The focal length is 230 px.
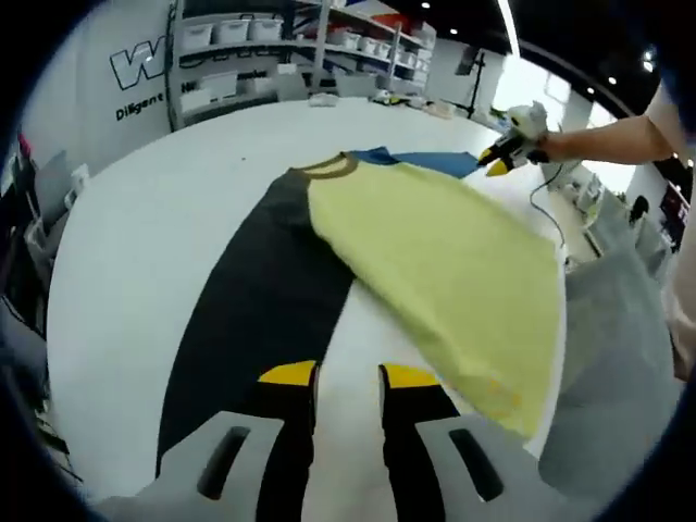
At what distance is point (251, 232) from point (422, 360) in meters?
0.215

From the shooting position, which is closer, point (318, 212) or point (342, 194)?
point (318, 212)

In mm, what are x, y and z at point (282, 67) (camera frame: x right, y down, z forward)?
(-696, -1900, 1614)

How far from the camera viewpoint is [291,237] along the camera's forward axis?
24.0 centimetres

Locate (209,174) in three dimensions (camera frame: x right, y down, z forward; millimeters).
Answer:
(-256, -153, 336)

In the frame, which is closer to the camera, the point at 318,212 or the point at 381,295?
the point at 381,295

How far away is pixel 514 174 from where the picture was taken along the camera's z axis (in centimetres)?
57.5

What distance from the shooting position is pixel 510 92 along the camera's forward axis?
10.766 feet

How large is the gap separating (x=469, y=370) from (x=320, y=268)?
0.164 m

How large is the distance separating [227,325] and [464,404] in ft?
0.660

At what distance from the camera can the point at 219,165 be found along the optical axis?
35.9cm

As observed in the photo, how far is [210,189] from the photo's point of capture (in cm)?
30.1

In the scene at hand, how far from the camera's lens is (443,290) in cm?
21.5

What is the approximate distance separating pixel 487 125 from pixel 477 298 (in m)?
3.202

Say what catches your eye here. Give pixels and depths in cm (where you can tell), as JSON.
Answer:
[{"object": "yellow shirt", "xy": [458, 272], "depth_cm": 23.6}, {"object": "white table", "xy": [141, 239]}]

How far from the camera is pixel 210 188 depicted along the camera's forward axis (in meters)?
0.302

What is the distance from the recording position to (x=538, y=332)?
0.188m

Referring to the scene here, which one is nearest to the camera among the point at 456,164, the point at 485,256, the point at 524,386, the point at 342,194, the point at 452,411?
the point at 452,411
